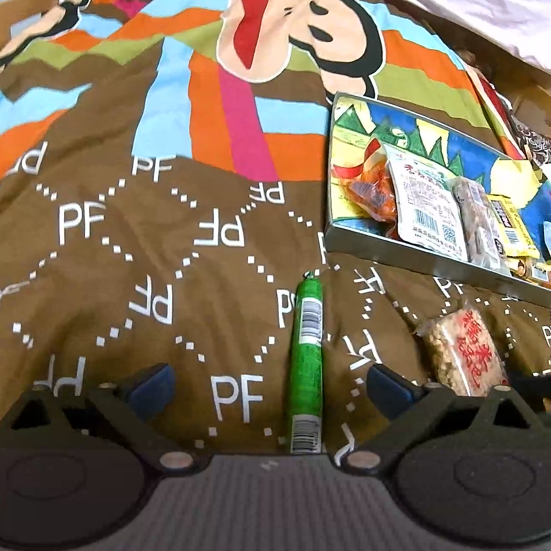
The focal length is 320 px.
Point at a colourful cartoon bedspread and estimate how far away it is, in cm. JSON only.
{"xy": [138, 250], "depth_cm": 17.4}
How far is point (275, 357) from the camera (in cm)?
18.4
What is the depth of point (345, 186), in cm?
30.5
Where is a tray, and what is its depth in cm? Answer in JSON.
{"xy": [440, 271], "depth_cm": 25.8}
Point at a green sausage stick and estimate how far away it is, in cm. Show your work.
Pixel: (306, 362)
Endpoints: (289, 362), (322, 363)
Apparent size = √((322 − 289)² + (363 − 362)²) = 33 px
Actual size ≈ 1.9 cm
Depth = focal length × actual size / apparent size = 320 × 1.9 / 33 = 18.4 cm
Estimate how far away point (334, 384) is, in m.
0.169
